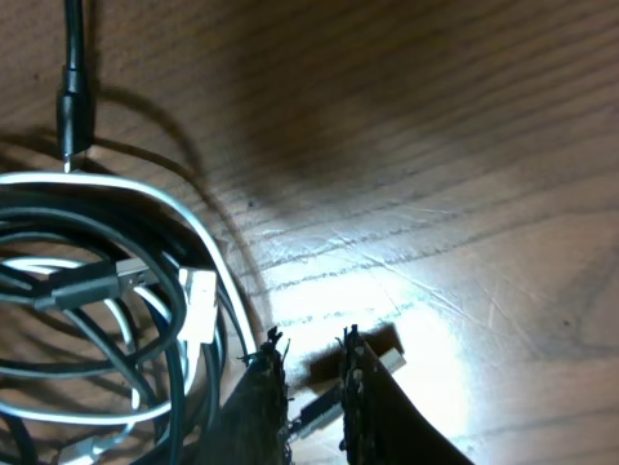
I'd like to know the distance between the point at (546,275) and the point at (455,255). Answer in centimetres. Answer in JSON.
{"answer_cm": 3.1}
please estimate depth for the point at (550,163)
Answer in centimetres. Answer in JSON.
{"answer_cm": 12.8}
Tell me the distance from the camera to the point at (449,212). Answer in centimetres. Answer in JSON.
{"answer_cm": 13.4}
